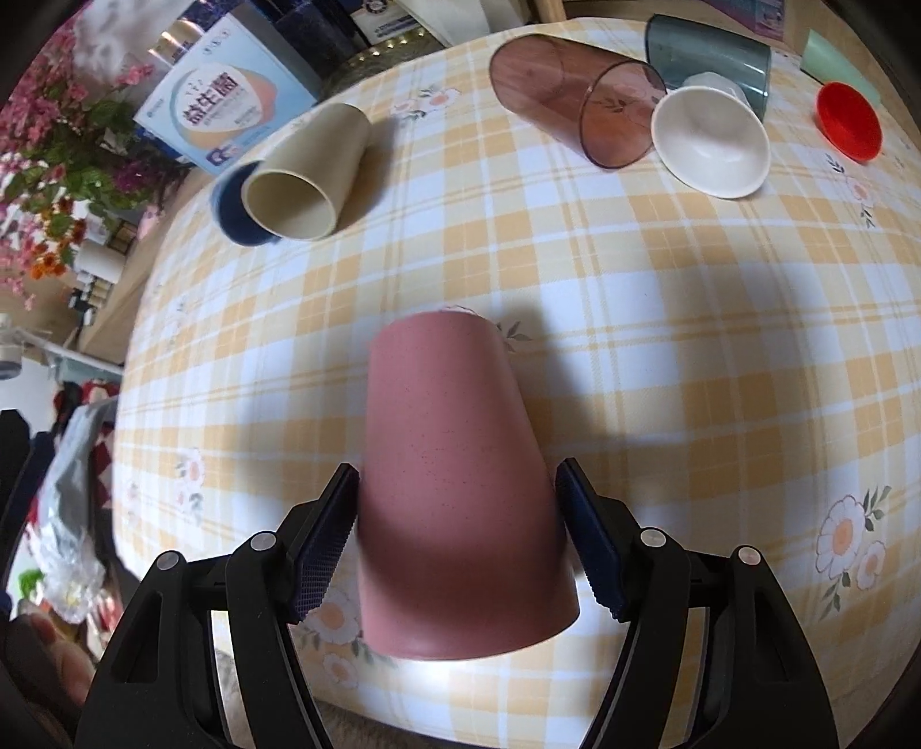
Q1. In a horizontally mirrored copy of this shot, the pink cup @ (465, 570) sits on which side of the white cup @ (711, 142), right or left?
A1. Right

Q2. If the only one of the pink cup @ (465, 570) and the white cup @ (711, 142) left unmoved is the one nearest the lens, is the pink cup @ (465, 570) left unmoved?
A2. Yes

Q3. If a reach ended at the white cup @ (711, 142) instead of the pink cup @ (465, 570), which way must the arm go to fix it, left or right?
A3. Left

